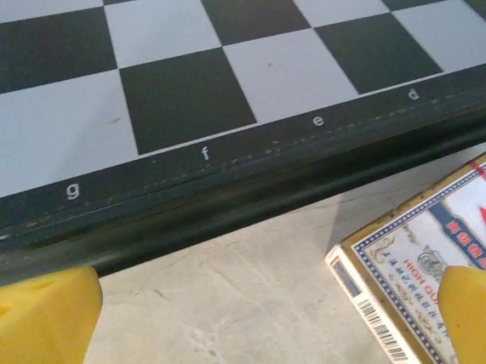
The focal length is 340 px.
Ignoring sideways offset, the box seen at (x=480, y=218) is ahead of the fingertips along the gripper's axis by 32 mm.
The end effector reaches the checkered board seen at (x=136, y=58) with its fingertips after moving 49 mm left, 52 mm up and 61 mm forward.
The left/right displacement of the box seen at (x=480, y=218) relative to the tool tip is 78 mm right.
